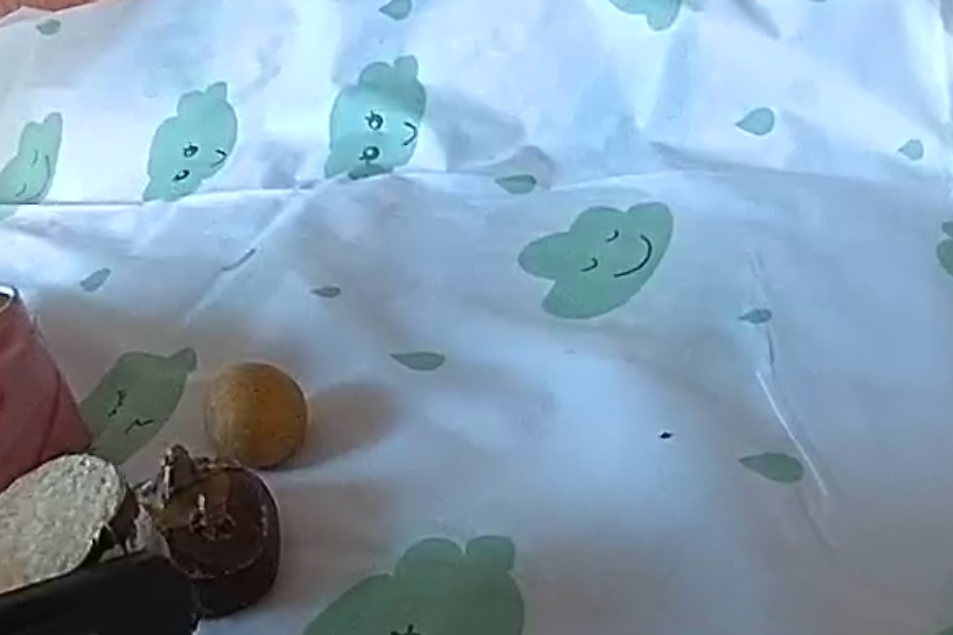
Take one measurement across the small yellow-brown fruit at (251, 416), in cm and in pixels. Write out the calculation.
Actual span ≈ 2.5 cm
Opposite edges: (205, 416), (307, 416)
Span in the image = 307 − 205 = 102 px
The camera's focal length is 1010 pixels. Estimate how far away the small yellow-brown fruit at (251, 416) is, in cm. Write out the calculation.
Depth = focal length × actual span / span in the image = 1010 × 2.5 / 102 = 24.8 cm
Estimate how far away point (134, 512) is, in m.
0.157
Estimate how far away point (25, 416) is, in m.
0.241
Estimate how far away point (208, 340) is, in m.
0.293
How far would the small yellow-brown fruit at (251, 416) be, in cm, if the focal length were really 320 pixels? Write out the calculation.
Depth = focal length × actual span / span in the image = 320 × 2.5 / 102 = 7.8 cm
